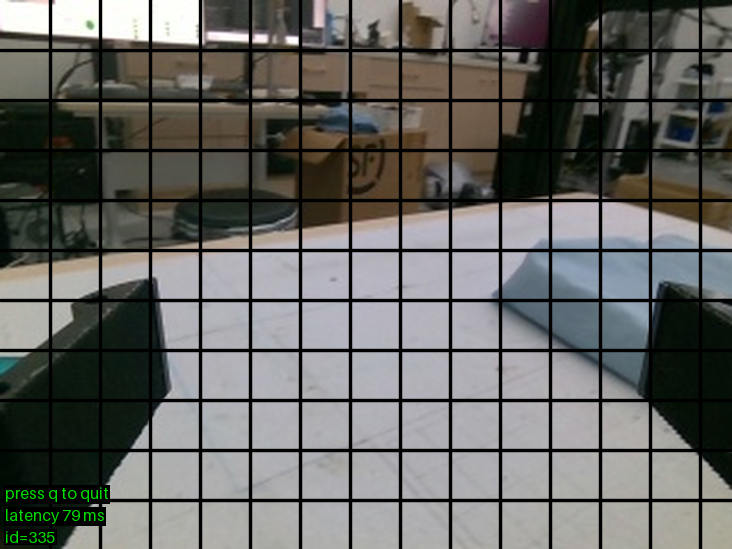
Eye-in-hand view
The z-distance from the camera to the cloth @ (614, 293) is 34 cm.
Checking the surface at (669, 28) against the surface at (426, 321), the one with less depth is the surface at (426, 321).
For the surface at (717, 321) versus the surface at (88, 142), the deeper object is the surface at (88, 142).
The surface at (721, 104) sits 471 cm from the camera.
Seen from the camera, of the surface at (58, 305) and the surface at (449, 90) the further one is the surface at (449, 90).
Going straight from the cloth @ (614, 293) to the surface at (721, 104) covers 565 cm.
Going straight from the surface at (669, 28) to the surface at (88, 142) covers 363 cm.
